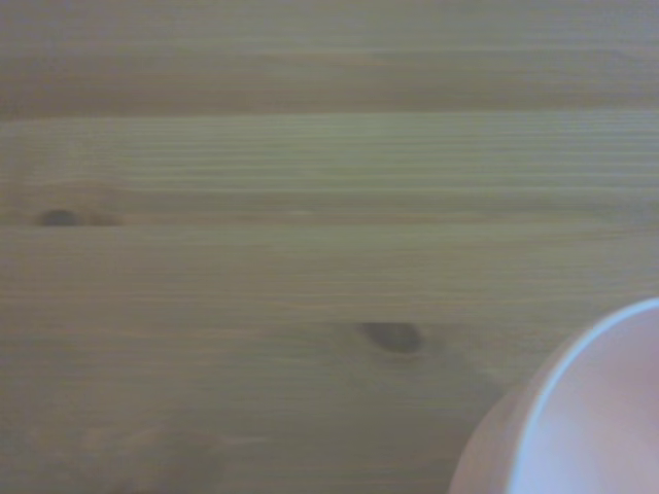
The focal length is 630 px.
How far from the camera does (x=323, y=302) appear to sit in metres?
0.270

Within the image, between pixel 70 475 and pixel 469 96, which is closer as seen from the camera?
pixel 70 475

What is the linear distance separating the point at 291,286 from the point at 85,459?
4.10 inches

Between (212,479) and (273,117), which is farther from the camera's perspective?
(273,117)

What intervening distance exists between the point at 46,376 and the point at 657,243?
0.261m

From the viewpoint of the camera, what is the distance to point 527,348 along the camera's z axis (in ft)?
0.847

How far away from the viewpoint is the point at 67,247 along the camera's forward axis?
10.91 inches

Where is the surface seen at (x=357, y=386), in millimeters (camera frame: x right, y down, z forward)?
(12, 55, 254)

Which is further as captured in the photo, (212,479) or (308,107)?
(308,107)

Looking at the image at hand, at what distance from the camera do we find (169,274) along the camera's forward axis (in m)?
0.273

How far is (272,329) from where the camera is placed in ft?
0.872

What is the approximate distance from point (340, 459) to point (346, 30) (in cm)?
20.6

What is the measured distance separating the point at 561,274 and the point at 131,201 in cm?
19.1

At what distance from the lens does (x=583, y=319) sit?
0.863 feet

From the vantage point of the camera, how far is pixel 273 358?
0.261 m

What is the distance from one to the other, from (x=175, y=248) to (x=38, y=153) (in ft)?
0.269

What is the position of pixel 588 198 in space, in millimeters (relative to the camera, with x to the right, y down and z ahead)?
(116, -23, 283)

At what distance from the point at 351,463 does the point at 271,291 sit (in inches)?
3.05

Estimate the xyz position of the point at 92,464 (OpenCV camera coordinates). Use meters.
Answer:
(-0.090, 0.082, 0.243)

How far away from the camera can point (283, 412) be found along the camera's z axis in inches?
9.86

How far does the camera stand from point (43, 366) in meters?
0.258
